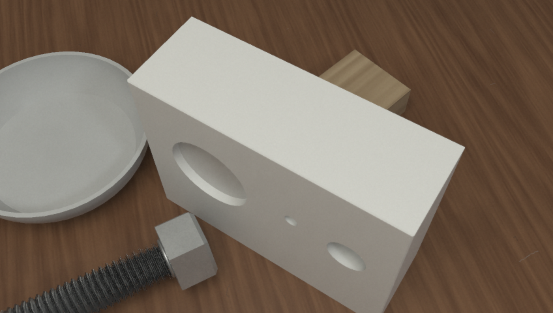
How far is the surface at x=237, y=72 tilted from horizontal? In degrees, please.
0 deg
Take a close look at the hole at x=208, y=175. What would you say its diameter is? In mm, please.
39 mm
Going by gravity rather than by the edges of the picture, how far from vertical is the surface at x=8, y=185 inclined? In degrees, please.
90 deg
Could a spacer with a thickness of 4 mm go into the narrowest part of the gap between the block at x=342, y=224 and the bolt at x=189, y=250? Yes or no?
yes
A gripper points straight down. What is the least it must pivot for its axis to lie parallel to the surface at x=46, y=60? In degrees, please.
7 deg
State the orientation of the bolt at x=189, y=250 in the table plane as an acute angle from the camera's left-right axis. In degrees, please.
27 deg
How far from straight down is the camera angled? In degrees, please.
33 deg
